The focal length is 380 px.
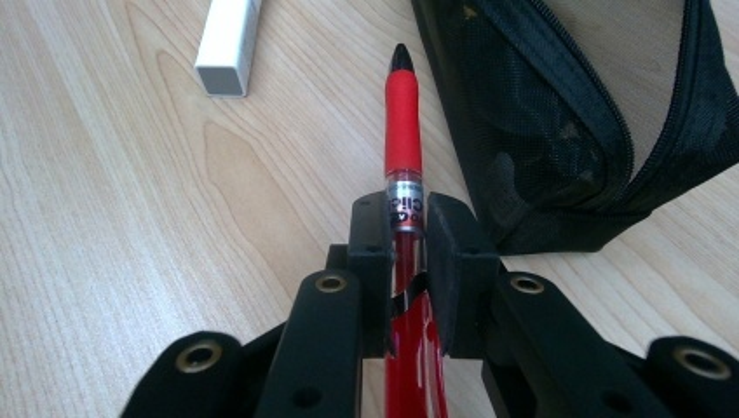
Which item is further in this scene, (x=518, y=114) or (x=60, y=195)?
(x=60, y=195)

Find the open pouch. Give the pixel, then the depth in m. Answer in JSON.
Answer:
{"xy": [560, 114], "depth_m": 0.099}

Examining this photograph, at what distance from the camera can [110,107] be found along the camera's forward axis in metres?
0.177

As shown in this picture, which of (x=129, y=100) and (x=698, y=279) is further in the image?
(x=129, y=100)

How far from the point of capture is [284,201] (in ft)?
0.514

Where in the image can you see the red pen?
(401, 105)

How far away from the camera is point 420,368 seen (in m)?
0.091

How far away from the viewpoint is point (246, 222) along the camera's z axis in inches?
5.94

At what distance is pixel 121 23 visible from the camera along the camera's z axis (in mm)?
207

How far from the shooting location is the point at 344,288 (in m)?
0.072

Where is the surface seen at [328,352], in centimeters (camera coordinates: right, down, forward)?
(-0.6, 2.1, 5.6)

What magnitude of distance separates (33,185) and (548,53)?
0.638 feet

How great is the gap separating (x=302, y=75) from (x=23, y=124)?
12.7 cm

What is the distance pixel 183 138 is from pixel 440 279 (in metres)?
0.138

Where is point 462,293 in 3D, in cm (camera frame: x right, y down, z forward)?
(1.9, 1.7, 7.7)

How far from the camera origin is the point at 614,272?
148 millimetres

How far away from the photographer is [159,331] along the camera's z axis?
129 mm

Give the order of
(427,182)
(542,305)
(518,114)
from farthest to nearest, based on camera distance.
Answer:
(427,182) > (518,114) > (542,305)

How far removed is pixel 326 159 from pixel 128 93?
104 millimetres
